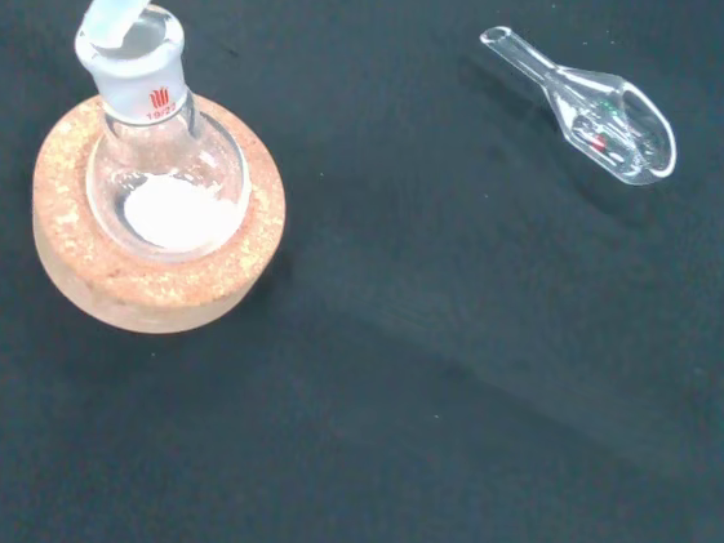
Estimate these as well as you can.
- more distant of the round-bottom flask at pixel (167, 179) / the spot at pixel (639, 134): the spot at pixel (639, 134)
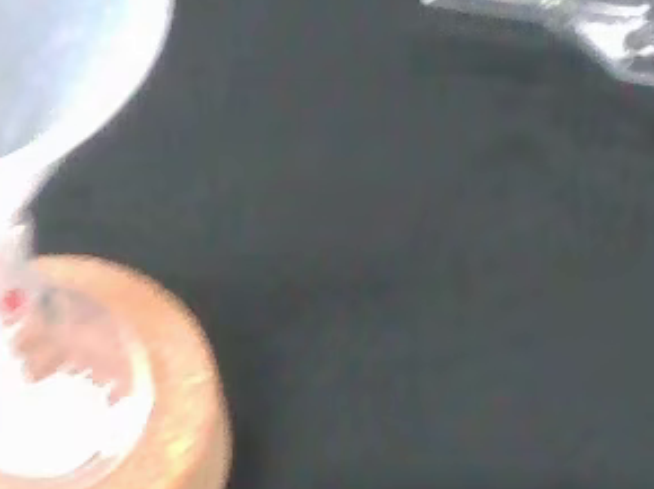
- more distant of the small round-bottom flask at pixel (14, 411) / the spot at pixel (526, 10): the spot at pixel (526, 10)
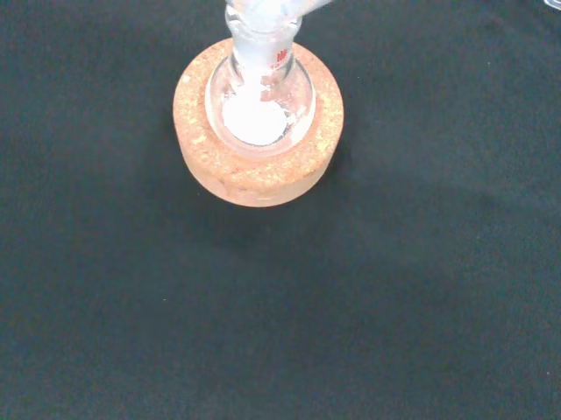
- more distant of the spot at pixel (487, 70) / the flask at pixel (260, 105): the spot at pixel (487, 70)
